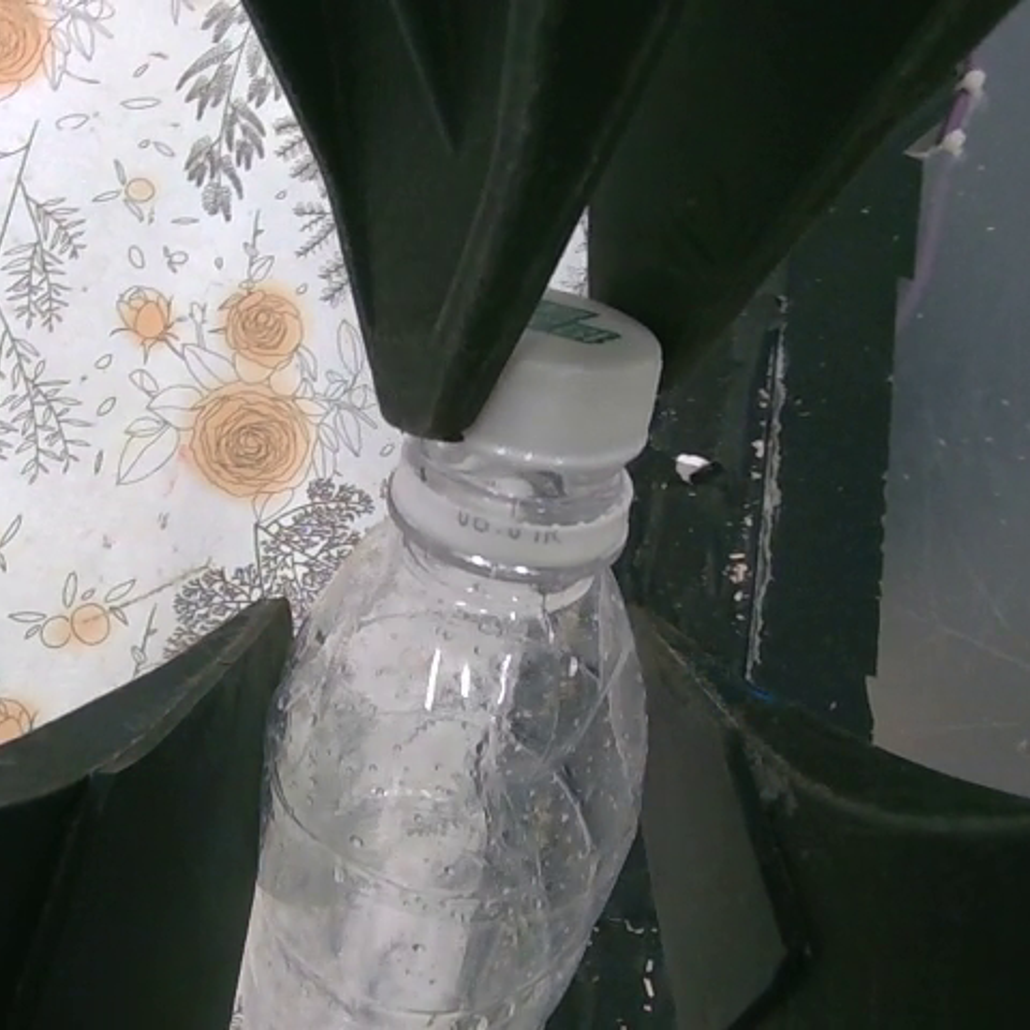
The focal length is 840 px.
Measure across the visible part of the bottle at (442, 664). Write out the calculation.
Physical span ≈ 5.0 cm
Endpoints: (297, 649), (642, 685)
Span in the image = √((642 - 297)² + (685 - 649)²) = 347 px
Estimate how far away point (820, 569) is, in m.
0.330
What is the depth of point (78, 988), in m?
0.072
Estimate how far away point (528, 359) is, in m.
0.092
